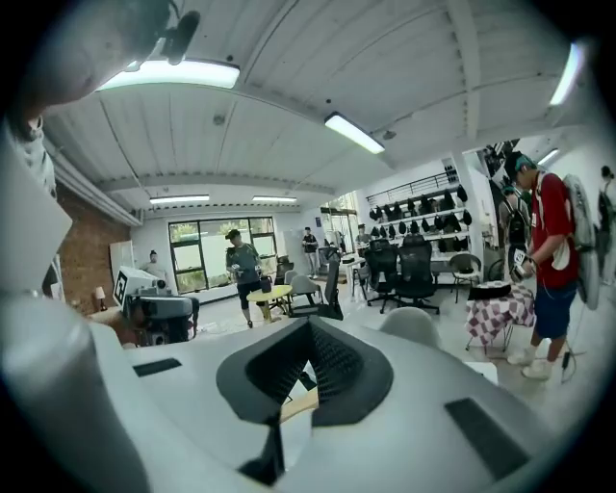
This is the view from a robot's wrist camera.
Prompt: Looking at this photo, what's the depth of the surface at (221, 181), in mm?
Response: Around 2498 mm.

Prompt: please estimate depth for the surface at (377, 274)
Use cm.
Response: Roughly 208.1 cm.

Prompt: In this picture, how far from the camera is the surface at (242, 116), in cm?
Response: Close to 132.3 cm.

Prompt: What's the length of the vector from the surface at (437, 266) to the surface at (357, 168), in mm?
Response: Straight line: 2729 mm.

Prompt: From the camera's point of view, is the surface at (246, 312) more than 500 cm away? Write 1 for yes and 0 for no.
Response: 0

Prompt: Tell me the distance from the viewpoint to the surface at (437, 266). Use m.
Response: Maybe 2.265 m.

